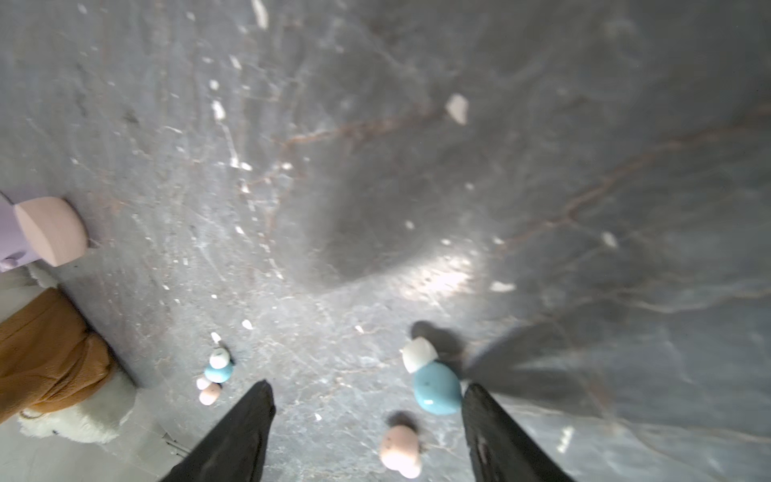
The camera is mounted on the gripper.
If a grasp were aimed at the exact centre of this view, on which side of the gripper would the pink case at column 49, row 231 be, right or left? Left.
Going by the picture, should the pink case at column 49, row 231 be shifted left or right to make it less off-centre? Right.
